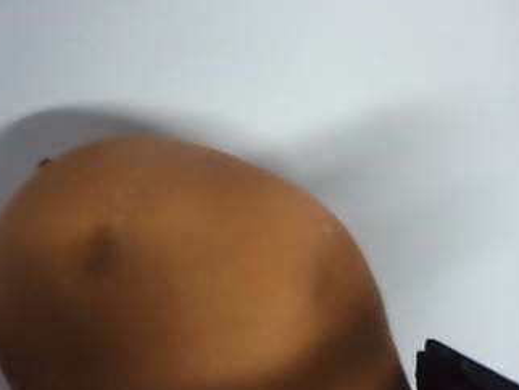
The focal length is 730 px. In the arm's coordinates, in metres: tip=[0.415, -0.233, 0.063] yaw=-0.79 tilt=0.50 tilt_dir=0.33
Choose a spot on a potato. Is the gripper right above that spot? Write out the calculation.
Potato: pixel (197, 374)
Where the gripper would land: (192, 368)
Offset right in the picture ≈ -0.004 m
Offset up in the picture ≈ 0.001 m
Picture right, in the arm's axes = (cos(yaw), sin(yaw)) = (cos(-0.79), sin(-0.79)) = (0.704, -0.710)
Picture up, in the arm's axes = (-sin(yaw), cos(yaw)) = (0.710, 0.704)
Move = offset right × picture right + offset up × picture up = -0.004 × (0.704, -0.710) + 0.001 × (0.710, 0.704) = (-0.002, 0.004) m
Goal = tip + move = (0.415, -0.233) + (-0.002, 0.004) = (0.413, -0.229) m
Distance to move = √((-0.002)² + 0.004²) = 0.004 m
Lined up (within 0.02 m)? 0.004 < 0.02, so yes
